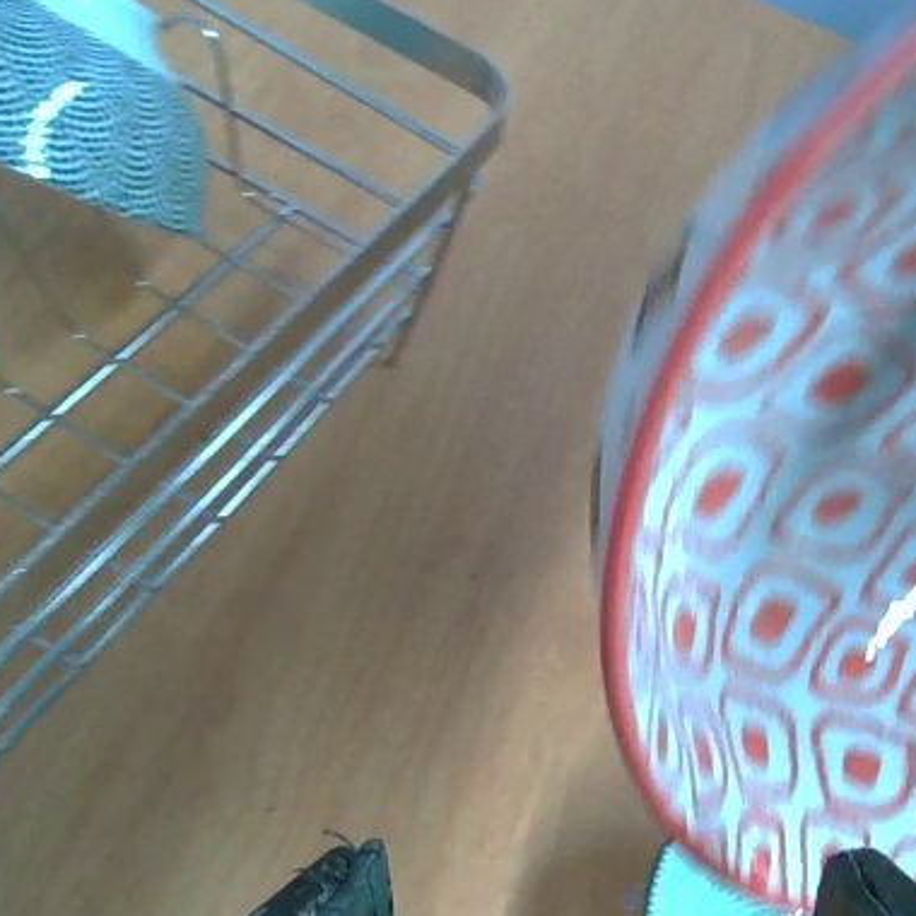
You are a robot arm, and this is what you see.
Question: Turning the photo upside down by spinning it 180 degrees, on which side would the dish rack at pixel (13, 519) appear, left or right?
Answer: right

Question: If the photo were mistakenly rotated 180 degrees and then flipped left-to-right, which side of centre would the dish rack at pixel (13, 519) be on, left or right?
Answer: left

